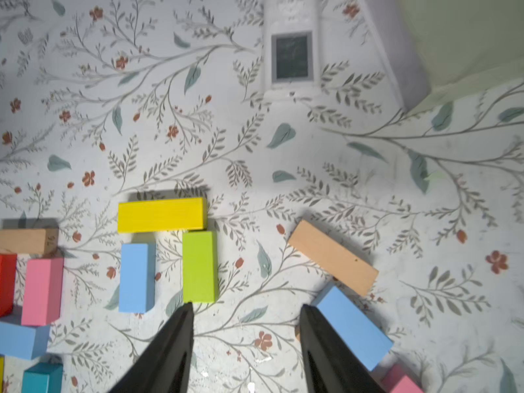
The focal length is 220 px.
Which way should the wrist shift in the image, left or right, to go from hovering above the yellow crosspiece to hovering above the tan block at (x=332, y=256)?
right
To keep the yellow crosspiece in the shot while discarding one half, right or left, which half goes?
right
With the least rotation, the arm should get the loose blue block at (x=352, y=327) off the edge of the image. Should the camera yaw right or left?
left
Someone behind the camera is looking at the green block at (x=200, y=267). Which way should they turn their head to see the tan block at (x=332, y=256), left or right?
right
